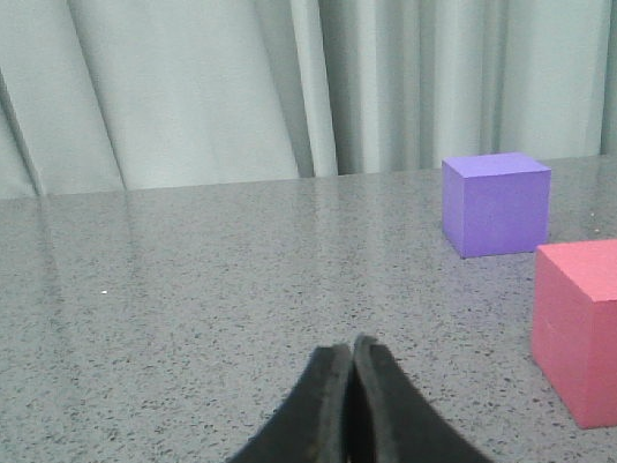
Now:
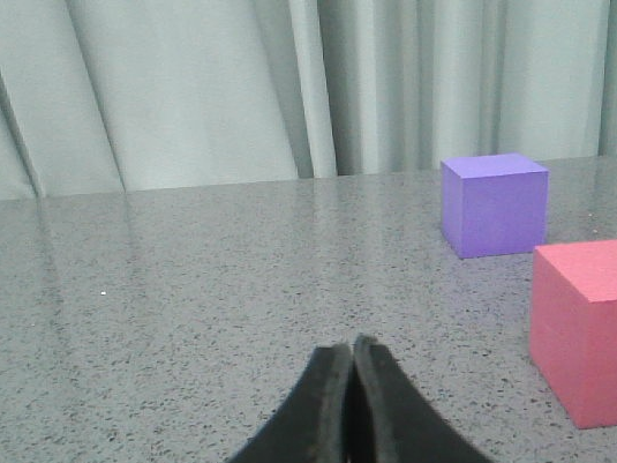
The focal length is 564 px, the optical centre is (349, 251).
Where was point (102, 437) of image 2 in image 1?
[102, 436]
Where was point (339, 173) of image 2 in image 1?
[340, 172]
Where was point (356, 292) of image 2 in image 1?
[358, 292]
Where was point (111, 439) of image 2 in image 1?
[112, 438]
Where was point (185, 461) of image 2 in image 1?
[186, 461]
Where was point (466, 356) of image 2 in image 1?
[468, 355]
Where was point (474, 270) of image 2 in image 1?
[476, 270]
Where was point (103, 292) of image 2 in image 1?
[103, 291]
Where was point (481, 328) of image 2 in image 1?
[483, 327]
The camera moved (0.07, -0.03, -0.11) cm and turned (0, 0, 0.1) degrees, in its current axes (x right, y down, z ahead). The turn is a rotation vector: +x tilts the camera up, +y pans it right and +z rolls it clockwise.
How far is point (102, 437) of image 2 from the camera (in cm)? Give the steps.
Match in image 1: (102, 436)
Lens distortion: small
Without the rotation = (102, 436) rotated by (0, 0, -0.1) degrees = (102, 436)
Shift in y = 436 - 437 = -1 px, too small to triangulate
Depth by eye ≈ 24.8 cm
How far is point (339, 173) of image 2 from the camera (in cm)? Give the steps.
Match in image 1: (340, 172)
Lens distortion: small
Without the rotation = (340, 172) rotated by (0, 0, -0.1) degrees = (340, 172)
Shift in x = 340 - 339 = 1 px, too small to triangulate
Depth by eye ≈ 69.3 cm
